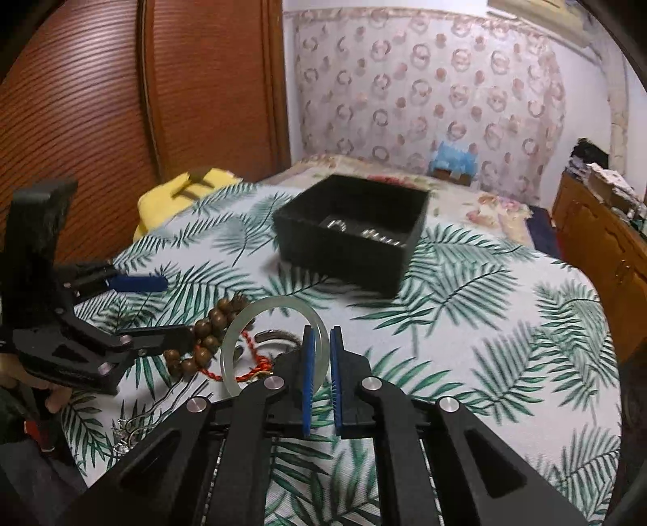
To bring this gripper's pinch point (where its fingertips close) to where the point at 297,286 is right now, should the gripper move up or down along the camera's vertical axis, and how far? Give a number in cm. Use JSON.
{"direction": "up", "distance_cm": 2.4}

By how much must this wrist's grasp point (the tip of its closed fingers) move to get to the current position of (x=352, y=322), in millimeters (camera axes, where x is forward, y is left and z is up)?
(71, -24, -4)

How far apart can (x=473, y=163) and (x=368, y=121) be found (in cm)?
93.4

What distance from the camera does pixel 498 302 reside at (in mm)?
201

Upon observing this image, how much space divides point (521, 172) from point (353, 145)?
1.48 m

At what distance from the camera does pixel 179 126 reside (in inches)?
28.32

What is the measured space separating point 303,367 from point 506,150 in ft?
7.12

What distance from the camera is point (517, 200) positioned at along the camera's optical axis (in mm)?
1506

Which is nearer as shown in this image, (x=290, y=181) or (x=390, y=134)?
(x=290, y=181)

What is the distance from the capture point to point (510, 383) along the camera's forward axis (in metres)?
0.14

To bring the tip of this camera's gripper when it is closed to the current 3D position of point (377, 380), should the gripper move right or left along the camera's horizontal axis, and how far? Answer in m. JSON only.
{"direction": "right", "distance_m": 0.018}

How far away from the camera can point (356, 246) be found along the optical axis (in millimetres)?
199

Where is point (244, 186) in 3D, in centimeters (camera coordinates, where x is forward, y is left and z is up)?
(45.0, 15.3, 16.9)

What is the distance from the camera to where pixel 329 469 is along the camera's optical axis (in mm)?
114

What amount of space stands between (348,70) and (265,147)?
117.6cm

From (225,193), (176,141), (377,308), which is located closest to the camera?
(377,308)

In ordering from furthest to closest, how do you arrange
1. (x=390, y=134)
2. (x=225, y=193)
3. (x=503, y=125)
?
(x=390, y=134) → (x=503, y=125) → (x=225, y=193)

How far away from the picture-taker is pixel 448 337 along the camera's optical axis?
180 mm

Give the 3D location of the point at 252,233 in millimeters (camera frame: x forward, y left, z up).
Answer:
(313, 90, 51)

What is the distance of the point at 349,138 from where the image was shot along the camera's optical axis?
6.441ft

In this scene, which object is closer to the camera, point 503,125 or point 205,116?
point 205,116

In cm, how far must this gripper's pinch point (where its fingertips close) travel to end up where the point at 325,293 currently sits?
9.8

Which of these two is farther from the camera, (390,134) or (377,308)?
(390,134)

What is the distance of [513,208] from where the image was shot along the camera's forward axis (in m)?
0.99

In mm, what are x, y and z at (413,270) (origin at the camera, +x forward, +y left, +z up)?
(243, -92, 2)

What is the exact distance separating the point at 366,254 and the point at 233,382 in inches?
5.45

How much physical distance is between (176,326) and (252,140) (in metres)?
1.23
